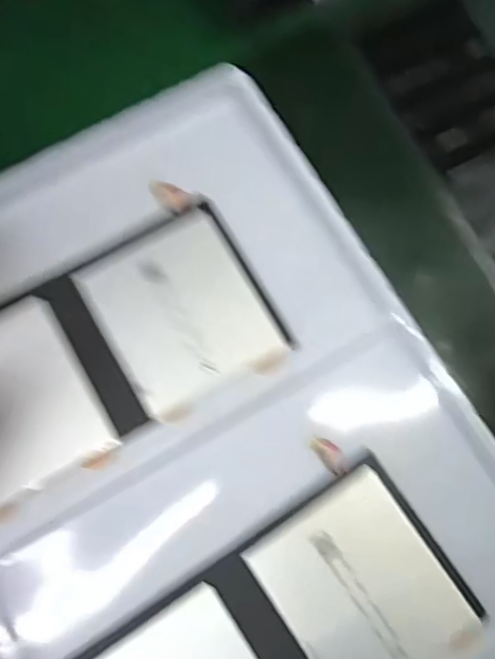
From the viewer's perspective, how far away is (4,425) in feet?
0.946

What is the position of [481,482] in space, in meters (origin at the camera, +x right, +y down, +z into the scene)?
(0.110, 0.072, 0.276)

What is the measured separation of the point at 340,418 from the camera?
0.948ft

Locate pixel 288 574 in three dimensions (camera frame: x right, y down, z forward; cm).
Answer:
(1.9, 11.2, 26.6)

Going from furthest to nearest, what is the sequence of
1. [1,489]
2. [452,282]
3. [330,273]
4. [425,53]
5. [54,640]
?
[425,53] > [452,282] > [330,273] > [1,489] > [54,640]

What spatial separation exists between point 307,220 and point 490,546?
0.183m

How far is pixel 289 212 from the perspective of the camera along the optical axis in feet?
1.056

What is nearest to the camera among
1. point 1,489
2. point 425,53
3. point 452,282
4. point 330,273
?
point 1,489

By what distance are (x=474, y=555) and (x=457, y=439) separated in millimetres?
55

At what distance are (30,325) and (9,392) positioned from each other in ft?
0.115

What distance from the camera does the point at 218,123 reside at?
334 millimetres

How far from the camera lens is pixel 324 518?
0.276m

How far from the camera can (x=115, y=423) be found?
291 millimetres

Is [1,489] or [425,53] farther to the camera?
[425,53]

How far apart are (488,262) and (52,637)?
0.293 meters

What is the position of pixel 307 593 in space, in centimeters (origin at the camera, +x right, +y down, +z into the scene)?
(2.8, 12.1, 26.4)

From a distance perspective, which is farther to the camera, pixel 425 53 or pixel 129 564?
pixel 425 53

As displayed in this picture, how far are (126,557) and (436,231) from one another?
9.51 inches

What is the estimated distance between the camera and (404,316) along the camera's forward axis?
0.303m

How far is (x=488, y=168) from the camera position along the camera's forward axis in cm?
36.0

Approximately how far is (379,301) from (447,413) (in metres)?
0.064

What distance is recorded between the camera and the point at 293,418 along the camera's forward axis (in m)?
0.290
